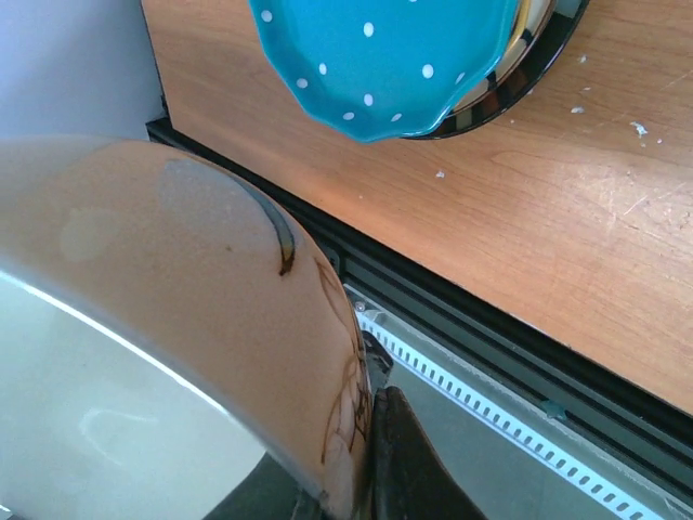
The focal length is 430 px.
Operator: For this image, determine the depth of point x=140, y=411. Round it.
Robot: about 13 cm
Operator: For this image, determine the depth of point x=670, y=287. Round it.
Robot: about 26 cm
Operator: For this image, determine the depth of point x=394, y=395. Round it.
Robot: about 9 cm
